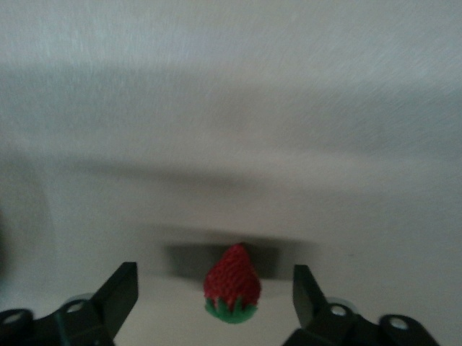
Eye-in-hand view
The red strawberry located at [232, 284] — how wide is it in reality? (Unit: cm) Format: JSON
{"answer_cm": 2.8}
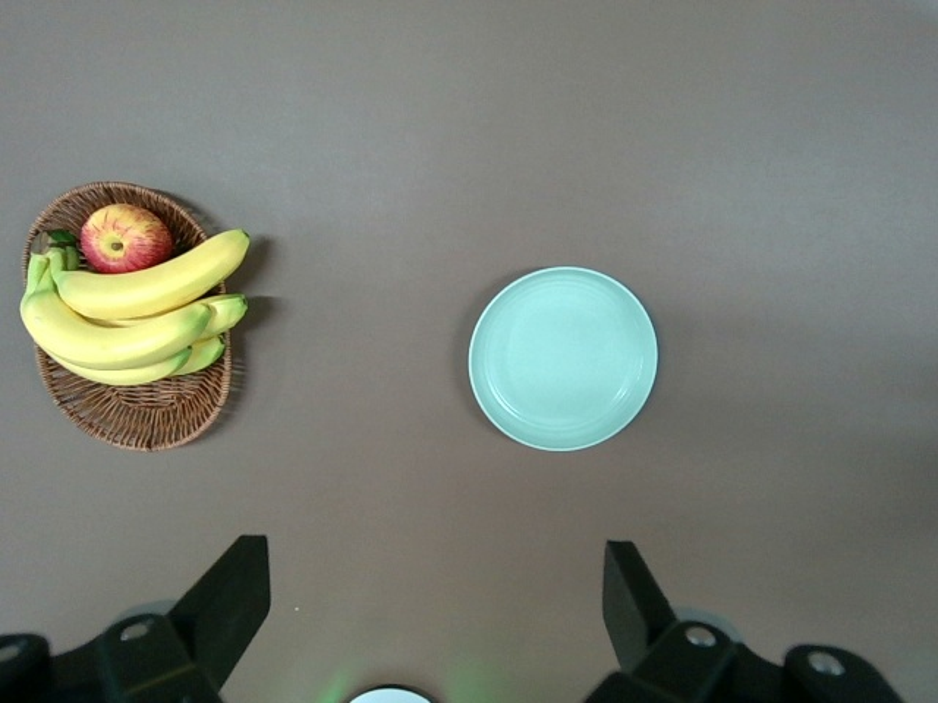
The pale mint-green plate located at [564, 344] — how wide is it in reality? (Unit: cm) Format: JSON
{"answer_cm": 19.8}
